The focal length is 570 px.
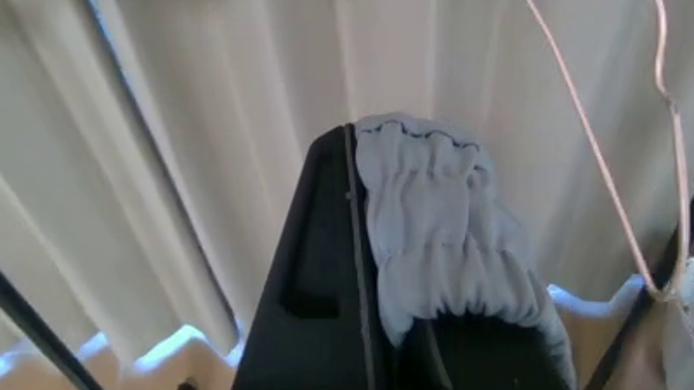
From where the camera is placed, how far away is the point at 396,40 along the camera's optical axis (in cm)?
68.2

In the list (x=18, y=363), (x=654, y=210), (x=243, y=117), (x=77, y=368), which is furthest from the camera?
(x=18, y=363)

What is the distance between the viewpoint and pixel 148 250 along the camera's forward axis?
101.3 cm

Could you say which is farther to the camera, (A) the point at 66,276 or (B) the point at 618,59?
(A) the point at 66,276

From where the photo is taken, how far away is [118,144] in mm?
753

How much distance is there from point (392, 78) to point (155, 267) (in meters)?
0.614

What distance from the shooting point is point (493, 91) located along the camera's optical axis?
0.787 m

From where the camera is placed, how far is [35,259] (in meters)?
1.003

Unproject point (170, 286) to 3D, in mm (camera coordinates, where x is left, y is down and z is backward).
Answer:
(348, 179, -1100)

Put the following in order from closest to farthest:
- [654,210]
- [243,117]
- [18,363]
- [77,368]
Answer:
[77,368] < [243,117] < [654,210] < [18,363]

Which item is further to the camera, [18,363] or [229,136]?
[18,363]

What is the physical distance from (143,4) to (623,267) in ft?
3.129

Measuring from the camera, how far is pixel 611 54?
2.337 ft

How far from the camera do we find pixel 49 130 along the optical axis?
0.763 meters

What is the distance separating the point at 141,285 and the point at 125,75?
55.5 cm

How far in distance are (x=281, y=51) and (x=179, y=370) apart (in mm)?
841

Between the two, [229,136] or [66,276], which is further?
[66,276]

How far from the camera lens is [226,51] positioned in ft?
2.293

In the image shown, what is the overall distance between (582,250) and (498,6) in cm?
54.8

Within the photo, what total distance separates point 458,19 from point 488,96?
168 mm

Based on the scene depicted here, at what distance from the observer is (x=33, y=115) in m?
0.735

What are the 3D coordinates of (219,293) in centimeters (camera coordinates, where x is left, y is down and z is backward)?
(24.2, 18.4, -105.9)

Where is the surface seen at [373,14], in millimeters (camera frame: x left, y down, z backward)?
(-30, -218, -670)
